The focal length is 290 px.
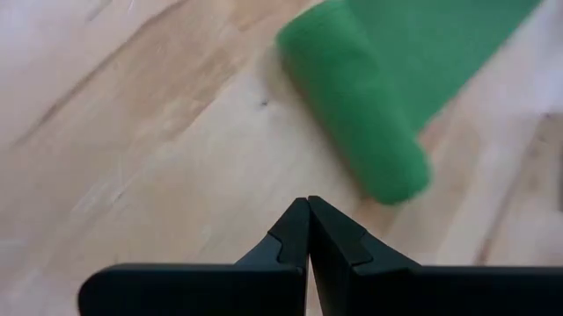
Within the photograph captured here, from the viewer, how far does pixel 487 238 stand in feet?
0.709

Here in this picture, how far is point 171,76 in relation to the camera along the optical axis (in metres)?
0.142

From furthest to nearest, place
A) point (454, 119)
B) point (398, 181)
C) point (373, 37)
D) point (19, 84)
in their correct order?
1. point (454, 119)
2. point (373, 37)
3. point (398, 181)
4. point (19, 84)

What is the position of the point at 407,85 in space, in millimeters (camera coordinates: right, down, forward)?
(88, -53, 201)

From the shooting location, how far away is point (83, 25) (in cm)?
13.0

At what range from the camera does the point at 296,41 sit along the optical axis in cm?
15.0

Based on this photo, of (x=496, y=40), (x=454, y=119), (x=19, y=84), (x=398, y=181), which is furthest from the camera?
(x=496, y=40)

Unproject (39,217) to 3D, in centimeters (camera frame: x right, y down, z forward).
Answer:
(-10.1, 2.4, 11.7)

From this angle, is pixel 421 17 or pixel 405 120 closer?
pixel 405 120

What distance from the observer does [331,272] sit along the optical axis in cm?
7.4

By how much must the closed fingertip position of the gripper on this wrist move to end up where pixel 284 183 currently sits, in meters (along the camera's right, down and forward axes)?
(-0.009, -0.007, 0.049)

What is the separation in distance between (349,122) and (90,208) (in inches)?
5.23

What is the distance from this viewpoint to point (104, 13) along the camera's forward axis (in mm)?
133

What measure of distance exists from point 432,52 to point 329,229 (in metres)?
0.198

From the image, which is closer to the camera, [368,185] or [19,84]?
[19,84]

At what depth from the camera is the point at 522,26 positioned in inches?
10.40

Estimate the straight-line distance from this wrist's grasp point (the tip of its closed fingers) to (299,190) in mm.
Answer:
52

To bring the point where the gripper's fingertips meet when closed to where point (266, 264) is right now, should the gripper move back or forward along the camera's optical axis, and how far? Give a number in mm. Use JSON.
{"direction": "back", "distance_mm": 52}

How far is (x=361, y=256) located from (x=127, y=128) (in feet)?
0.393

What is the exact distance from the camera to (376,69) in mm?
156

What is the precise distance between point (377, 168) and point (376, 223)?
0.040 m

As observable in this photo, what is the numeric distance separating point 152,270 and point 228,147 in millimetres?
117

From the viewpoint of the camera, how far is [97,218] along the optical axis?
12.4 cm

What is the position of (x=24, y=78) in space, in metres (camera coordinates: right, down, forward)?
(-0.110, -0.035, 0.120)

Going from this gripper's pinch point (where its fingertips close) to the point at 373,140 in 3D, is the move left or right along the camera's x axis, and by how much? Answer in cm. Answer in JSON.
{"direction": "right", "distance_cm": 4.0}

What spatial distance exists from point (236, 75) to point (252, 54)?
0.017 meters
